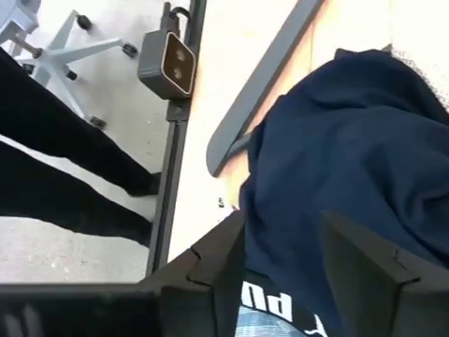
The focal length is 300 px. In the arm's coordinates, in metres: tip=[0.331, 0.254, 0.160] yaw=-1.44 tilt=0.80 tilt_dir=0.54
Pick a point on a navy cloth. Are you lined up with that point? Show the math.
Navy cloth: pixel (361, 153)
Spot straight below the gripper: (312, 240)
Gap right in the picture ≈ 0.030 m
Gap up in the picture ≈ 0.034 m
Picture right, in the arm's axes = (cos(yaw), sin(yaw)) = (cos(-1.44), sin(-1.44)) = (0.130, -0.991)
Picture up, in the arm's axes = (-sin(yaw), cos(yaw)) = (0.991, 0.130)
Move = gap right × picture right + gap up × picture up = 0.030 × (0.130, -0.991) + 0.034 × (0.991, 0.130) = (0.038, -0.025) m
New position = tip + move = (0.331, 0.254) + (0.038, -0.025) = (0.369, 0.229) m
Distance to move = √(0.038² + (-0.025)²) = 0.045 m
Lined up (within 0.02 m)? 0.045 ≥ 0.02, so no
